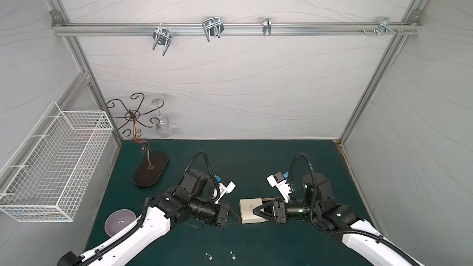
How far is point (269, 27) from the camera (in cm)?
78.8
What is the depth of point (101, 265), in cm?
42.3
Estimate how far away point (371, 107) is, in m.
1.059
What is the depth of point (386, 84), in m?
0.963
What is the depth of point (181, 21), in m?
0.805
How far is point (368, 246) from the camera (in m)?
0.500
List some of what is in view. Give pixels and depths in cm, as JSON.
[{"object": "black metal jewelry stand", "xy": [145, 176], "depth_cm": 107.3}, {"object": "clear glass cup", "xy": [163, 129], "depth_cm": 101.7}, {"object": "aluminium crossbar rail", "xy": [58, 29], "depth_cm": 78.3}, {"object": "white wire basket", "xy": [46, 179], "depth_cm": 69.2}]
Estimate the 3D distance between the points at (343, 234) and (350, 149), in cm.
84.6
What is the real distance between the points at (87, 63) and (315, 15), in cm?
87.2
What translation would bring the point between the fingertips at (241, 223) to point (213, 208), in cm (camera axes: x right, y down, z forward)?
-8.2, -5.6, -5.0
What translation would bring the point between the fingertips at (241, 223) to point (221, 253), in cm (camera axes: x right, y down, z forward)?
-6.0, 14.8, 14.9
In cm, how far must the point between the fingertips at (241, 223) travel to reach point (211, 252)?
22.9
